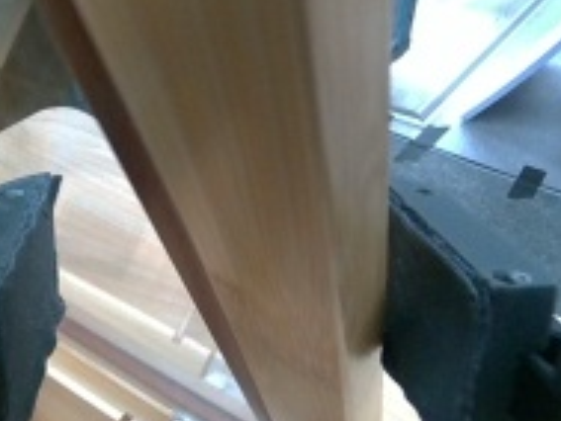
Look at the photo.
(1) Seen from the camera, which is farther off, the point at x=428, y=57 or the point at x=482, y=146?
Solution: the point at x=428, y=57
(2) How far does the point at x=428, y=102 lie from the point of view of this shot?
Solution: about 1.86 m
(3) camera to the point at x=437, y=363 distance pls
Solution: about 0.09 m
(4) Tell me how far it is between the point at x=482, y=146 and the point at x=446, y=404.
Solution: about 1.69 m
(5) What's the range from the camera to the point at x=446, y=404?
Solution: about 0.09 m
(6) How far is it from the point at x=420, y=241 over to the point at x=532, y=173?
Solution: about 1.63 m
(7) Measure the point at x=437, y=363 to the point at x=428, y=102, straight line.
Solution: about 1.84 m
